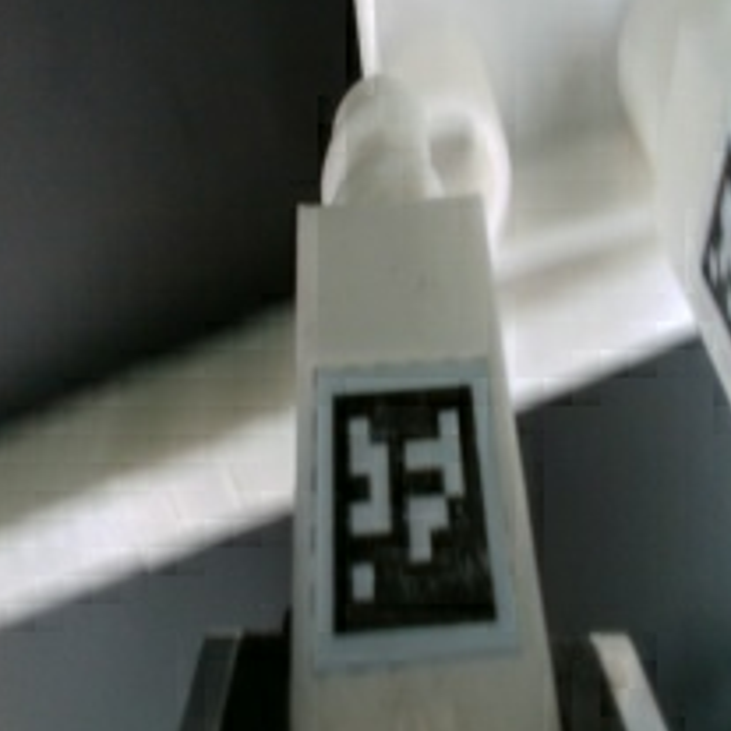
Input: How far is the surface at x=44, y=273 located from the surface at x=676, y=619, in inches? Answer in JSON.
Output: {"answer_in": 11}
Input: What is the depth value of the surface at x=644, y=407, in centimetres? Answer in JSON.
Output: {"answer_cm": 21}
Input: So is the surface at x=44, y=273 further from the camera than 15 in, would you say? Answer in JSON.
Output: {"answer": false}
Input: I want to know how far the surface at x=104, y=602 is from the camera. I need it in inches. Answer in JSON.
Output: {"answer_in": 10}
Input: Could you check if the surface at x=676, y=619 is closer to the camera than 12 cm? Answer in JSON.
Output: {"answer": false}
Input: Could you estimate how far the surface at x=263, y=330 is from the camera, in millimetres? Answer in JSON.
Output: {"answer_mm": 182}
